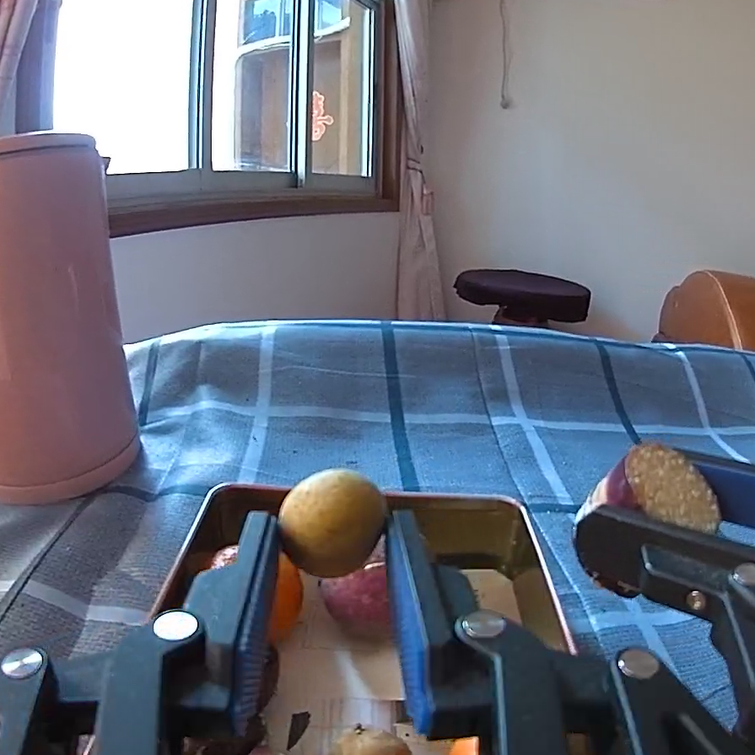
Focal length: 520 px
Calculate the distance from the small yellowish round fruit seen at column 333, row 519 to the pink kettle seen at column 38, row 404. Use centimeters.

25.2

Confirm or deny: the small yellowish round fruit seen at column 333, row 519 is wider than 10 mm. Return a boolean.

True

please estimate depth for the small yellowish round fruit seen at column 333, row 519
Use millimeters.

113

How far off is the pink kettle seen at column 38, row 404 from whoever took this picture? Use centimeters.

28.5

